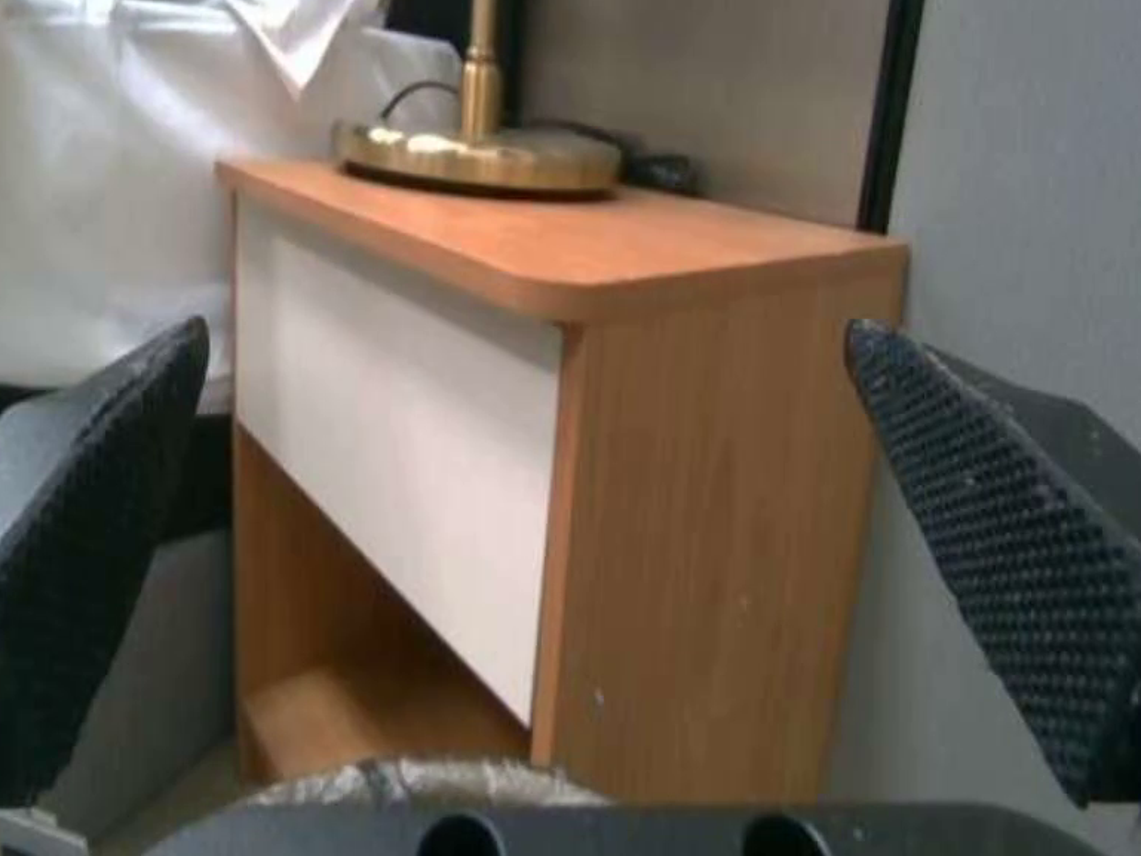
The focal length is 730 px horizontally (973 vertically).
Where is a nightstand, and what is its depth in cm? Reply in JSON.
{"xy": [582, 390], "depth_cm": 28.2}
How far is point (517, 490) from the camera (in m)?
0.32
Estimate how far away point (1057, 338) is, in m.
0.39
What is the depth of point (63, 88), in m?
0.50
